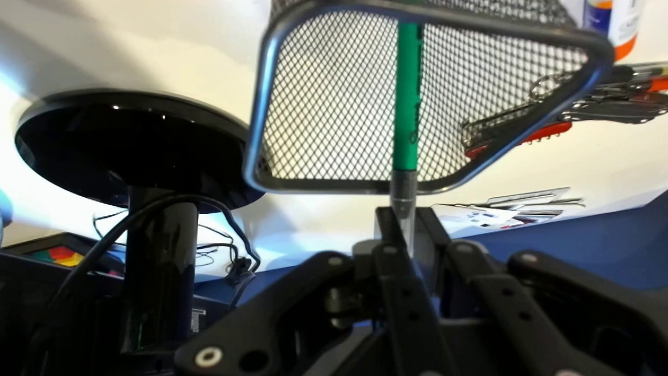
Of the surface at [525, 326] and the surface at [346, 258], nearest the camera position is the surface at [525, 326].
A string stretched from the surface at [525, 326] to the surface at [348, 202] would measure 40 centimetres.
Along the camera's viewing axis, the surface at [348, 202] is 49 centimetres out.
